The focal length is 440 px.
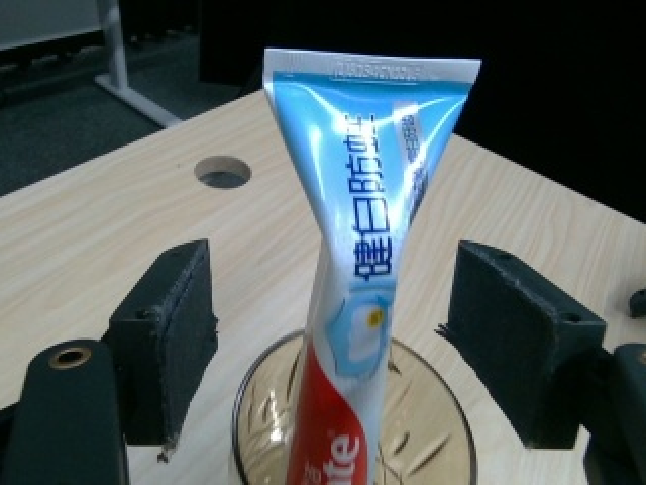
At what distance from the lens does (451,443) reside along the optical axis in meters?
0.149

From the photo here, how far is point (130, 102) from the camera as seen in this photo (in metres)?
1.611

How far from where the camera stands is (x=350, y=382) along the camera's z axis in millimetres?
120

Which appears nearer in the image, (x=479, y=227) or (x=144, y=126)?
(x=479, y=227)

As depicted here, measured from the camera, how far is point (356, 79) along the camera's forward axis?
11.5 centimetres

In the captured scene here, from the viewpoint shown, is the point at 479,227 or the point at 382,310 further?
the point at 479,227

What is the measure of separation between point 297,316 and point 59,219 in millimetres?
188

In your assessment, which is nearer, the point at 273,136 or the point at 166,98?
the point at 273,136

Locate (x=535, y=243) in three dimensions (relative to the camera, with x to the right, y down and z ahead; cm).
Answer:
(18.5, 0.1, 39.4)

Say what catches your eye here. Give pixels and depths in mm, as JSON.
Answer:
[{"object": "tube", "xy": [366, 243], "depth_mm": 108}]

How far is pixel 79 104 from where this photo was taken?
1588 mm

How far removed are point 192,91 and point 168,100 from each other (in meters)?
0.121

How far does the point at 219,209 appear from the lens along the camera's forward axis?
0.347 meters

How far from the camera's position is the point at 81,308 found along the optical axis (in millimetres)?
260

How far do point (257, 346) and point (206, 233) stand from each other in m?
0.104

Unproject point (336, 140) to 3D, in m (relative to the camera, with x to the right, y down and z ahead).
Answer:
(0.003, -0.025, 0.109)

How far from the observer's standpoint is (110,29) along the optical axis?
4.920 feet

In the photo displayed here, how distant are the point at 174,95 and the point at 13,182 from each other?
0.728 m
